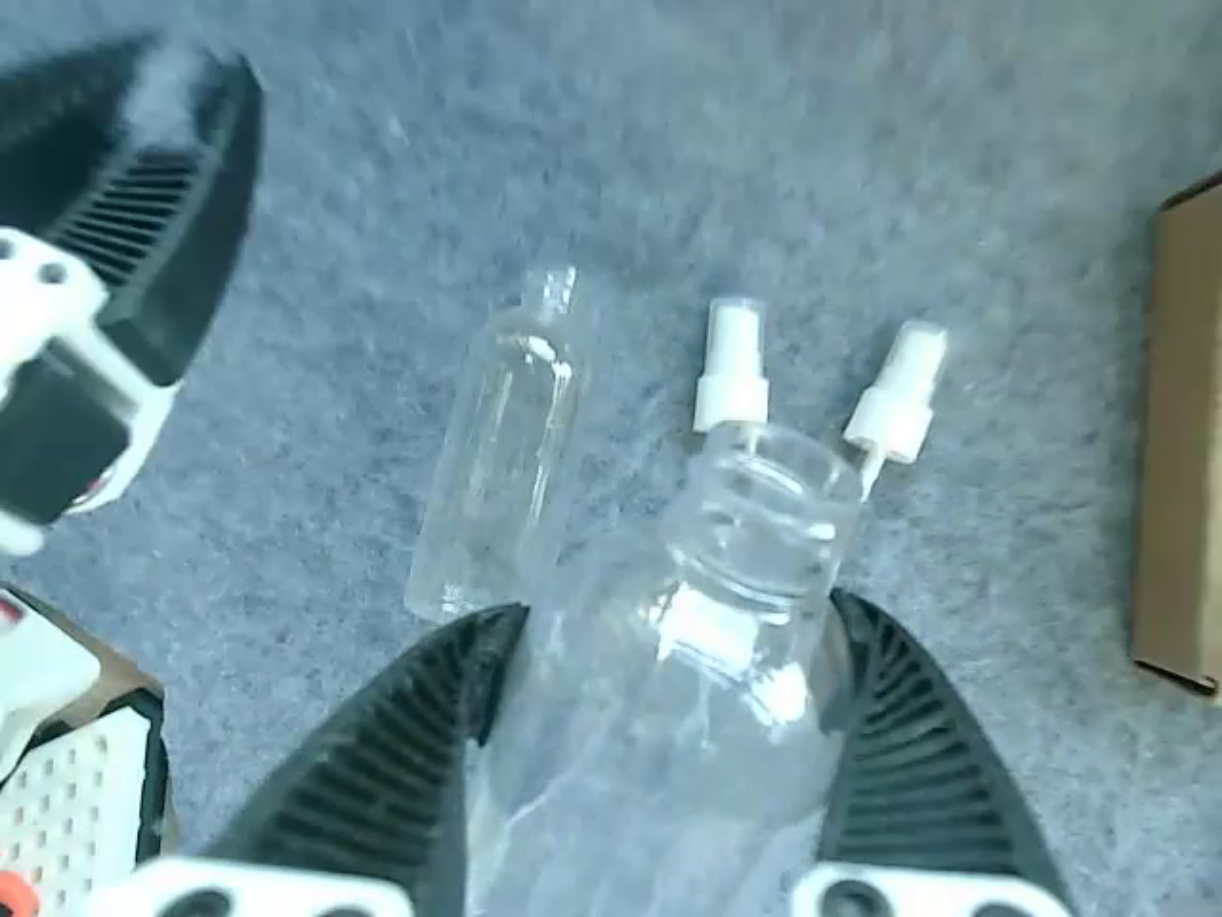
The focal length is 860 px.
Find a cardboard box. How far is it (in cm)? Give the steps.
Position in the image: (1177, 581)
Edge pixels: (1177, 195), (1177, 682)
Apparent size = 682 - 195 = 487 px
True size ~ 14.8 cm
Depth = focal length * true size / apparent size = 860 * 14.8 / 487 = 26.1 cm
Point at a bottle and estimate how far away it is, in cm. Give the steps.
Position in the image: (493, 520)
Edge pixels: (449, 430), (568, 462)
Apparent size = sqrt((568 - 449)**2 + (462 - 430)**2) = 123 px
True size ~ 4.0 cm
Depth = focal length * true size / apparent size = 860 * 4.0 / 123 = 28.0 cm
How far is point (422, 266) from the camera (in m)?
0.281
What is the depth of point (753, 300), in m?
0.280
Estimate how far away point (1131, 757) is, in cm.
27.6
